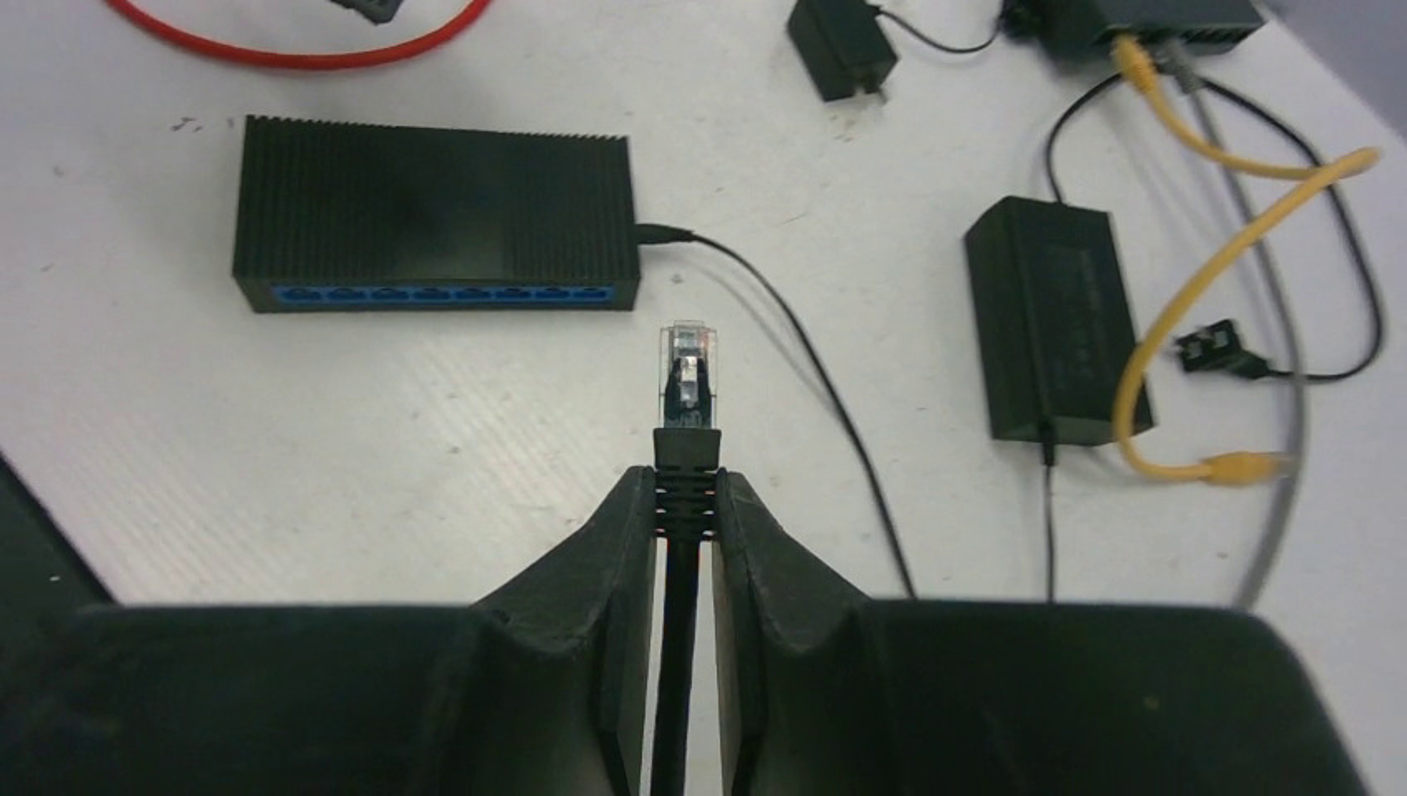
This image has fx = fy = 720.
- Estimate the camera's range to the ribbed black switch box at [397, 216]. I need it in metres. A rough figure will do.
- 0.26 metres
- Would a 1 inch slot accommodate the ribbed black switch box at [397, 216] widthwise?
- no
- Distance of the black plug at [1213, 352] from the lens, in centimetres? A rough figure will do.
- 35 centimetres
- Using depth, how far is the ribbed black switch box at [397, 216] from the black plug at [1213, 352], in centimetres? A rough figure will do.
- 37 centimetres
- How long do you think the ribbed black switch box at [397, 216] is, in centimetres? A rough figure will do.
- 14 centimetres
